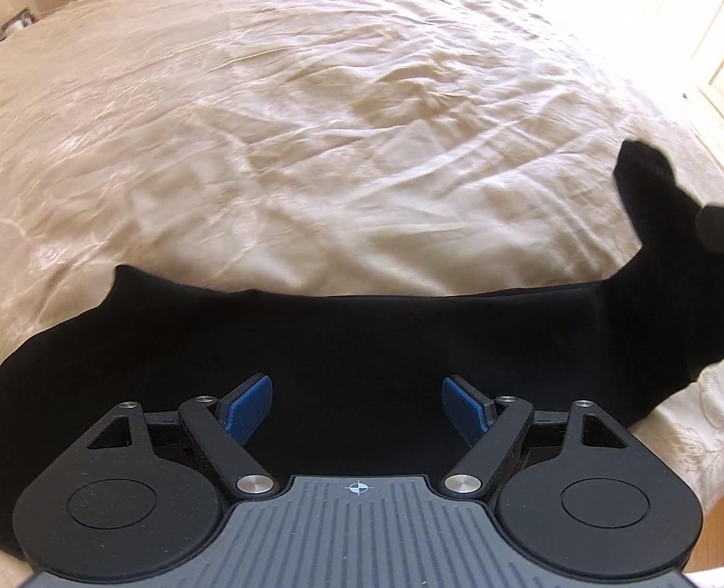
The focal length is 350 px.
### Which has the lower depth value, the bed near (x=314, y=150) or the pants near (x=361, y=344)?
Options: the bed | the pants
the pants

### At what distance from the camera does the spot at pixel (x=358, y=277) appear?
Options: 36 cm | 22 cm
22 cm

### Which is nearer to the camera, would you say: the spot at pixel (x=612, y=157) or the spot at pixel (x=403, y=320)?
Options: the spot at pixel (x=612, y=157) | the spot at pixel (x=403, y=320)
the spot at pixel (x=403, y=320)

